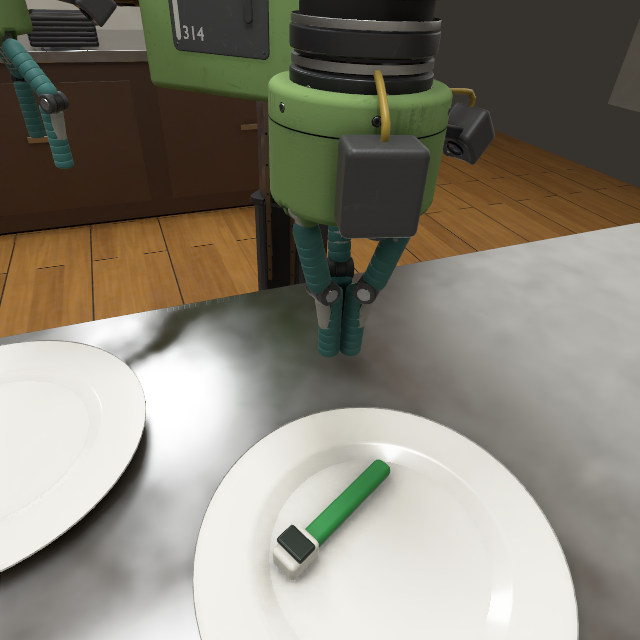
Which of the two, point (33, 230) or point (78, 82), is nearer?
point (78, 82)

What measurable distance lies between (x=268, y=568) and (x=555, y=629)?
7.37 inches

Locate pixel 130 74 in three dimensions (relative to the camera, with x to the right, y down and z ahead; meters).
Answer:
(-0.992, -1.285, 2.434)

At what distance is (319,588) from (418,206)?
10.46 inches

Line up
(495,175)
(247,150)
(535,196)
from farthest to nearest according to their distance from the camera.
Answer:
(495,175) → (535,196) → (247,150)

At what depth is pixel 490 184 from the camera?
3.658 meters

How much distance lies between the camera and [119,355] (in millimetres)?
503

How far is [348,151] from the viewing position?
167mm

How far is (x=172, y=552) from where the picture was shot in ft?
1.101

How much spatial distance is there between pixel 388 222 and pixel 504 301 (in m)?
0.489

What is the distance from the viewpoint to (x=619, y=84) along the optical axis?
20.561 ft

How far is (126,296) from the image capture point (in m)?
2.211

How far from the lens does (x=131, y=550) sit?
336 millimetres

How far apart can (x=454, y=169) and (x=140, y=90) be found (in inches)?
99.80

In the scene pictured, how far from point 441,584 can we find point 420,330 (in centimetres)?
29.7

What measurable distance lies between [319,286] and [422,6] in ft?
0.433

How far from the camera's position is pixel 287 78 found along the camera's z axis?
0.206 metres

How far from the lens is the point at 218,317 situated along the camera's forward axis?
0.566 meters

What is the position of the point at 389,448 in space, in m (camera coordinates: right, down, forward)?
(0.060, 0.112, 0.404)

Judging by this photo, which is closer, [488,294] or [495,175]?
[488,294]

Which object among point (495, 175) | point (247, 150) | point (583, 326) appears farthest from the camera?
point (495, 175)

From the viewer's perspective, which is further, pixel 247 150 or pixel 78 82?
pixel 247 150

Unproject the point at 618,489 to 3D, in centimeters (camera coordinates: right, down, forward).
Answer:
(25.2, 14.3, 39.3)
